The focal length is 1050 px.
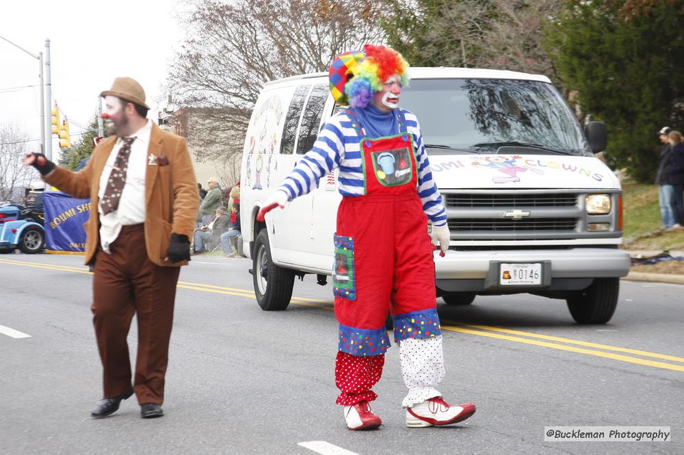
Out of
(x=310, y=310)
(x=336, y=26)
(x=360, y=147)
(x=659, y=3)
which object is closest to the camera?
(x=360, y=147)

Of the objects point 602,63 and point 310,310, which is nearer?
point 310,310

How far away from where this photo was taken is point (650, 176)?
65.6 ft

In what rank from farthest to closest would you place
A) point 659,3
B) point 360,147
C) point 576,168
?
1. point 659,3
2. point 576,168
3. point 360,147

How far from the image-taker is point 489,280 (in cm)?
830

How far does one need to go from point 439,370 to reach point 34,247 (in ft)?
73.3

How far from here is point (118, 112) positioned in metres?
5.63

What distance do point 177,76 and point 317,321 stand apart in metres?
31.1

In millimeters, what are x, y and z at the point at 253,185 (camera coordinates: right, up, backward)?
(-939, 442, -11141)

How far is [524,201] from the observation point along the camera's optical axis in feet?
27.9

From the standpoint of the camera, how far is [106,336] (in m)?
5.64

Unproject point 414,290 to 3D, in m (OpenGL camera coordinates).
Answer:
(0.36, -0.31, -5.18)

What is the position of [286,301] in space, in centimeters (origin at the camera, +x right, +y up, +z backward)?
(-56, -75, -1070)

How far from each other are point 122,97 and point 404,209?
1644 millimetres

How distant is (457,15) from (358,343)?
19.3m

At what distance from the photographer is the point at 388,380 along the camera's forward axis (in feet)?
21.8

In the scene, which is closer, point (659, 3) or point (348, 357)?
point (348, 357)

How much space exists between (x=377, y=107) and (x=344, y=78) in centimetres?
23

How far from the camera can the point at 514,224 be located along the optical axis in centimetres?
853

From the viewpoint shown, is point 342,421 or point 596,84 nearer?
point 342,421

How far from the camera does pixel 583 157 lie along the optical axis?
29.8 feet

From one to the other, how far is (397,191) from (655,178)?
15397 millimetres

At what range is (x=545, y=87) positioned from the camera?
32.4 feet
